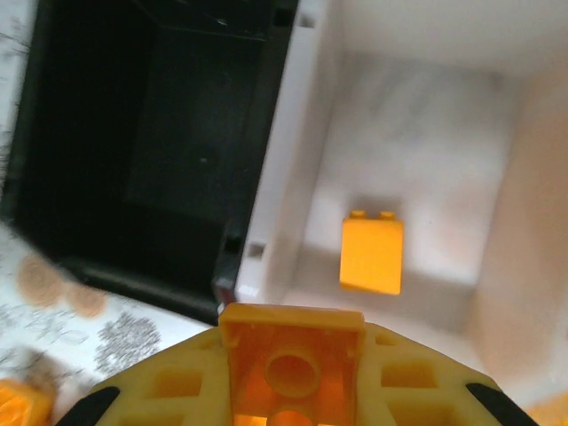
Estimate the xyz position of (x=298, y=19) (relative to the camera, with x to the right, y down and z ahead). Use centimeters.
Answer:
(0.4, -7.2, 12.8)

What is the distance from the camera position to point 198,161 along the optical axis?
0.218 m

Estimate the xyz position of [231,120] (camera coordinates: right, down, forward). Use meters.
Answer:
(-0.034, -0.057, 0.213)

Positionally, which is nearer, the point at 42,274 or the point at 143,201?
the point at 143,201

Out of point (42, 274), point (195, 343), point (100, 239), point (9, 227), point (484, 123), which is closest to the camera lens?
point (195, 343)

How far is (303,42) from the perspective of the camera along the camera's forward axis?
128mm

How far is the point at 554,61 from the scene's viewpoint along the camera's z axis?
0.158 metres

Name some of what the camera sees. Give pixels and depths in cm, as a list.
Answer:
- black bin (151, 133): 22.4 cm
- orange-yellow brick (293, 351): 6.5 cm
- white bin (417, 115): 19.3 cm

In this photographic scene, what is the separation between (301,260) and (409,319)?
70 millimetres

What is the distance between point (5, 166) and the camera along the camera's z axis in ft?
0.513

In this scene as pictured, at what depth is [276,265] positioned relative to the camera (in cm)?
14.8

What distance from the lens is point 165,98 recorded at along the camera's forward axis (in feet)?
0.728

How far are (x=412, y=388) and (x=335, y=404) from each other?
1.6 cm

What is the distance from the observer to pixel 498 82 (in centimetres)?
18.4

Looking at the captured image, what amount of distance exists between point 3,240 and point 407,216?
0.932 ft

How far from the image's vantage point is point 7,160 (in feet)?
0.512

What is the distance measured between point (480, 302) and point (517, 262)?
0.122 feet

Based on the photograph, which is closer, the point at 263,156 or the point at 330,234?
the point at 263,156
